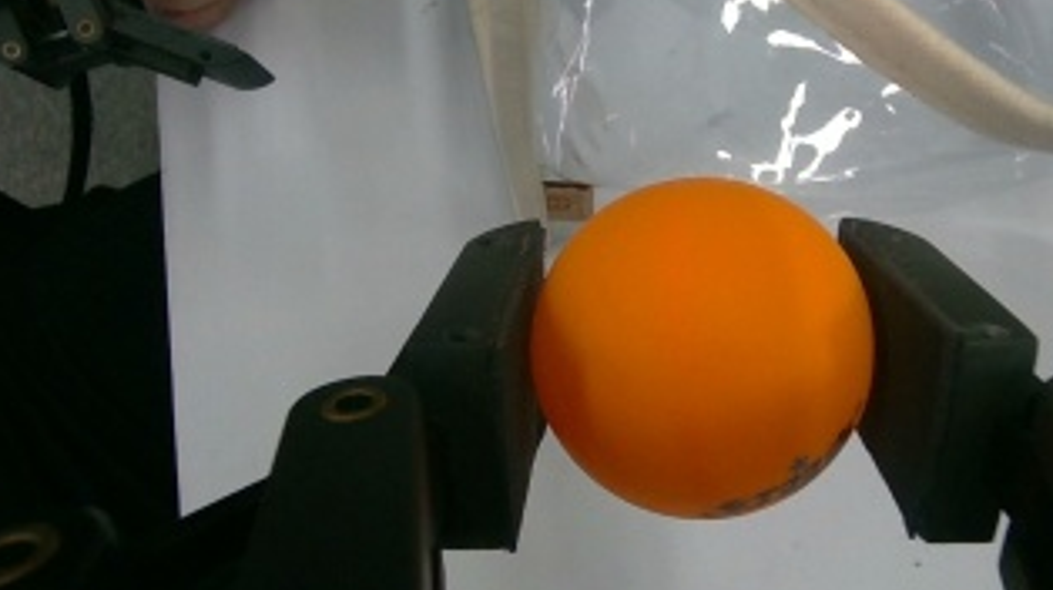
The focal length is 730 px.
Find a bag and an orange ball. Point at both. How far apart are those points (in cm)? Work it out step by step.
Bag: pixel (893, 68), depth ≈ 9.8 cm
Orange ball: pixel (702, 323), depth ≈ 8.4 cm
Gap in the image plane ≈ 4.3 cm
Depth gap = 9.8 − 8.4 = 1.4 cm
Total distance = √(gap in the image plane² + depth gap²) = √(4.3² + 1.4²) = 4.5 cm
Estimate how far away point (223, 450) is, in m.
0.304
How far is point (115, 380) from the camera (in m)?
0.405
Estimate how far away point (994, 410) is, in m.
0.078
